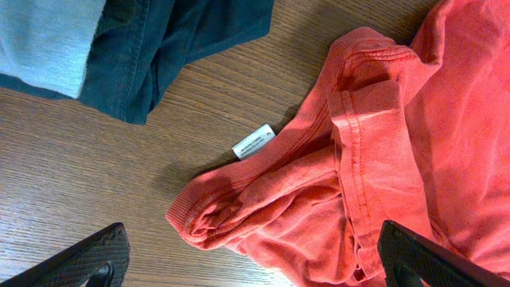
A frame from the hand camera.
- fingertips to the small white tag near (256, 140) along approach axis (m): 0.110
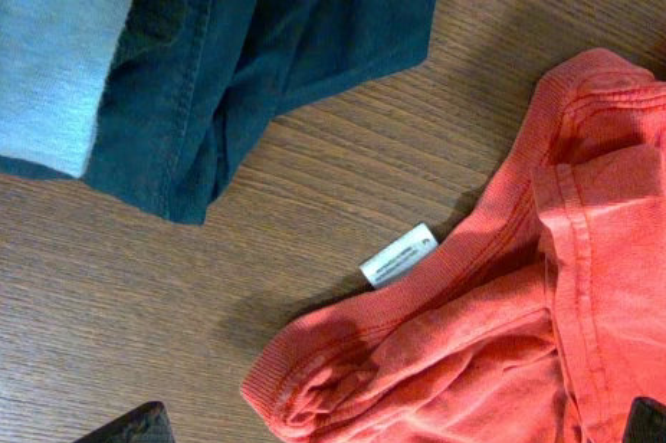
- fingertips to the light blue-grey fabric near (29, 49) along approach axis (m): 0.037
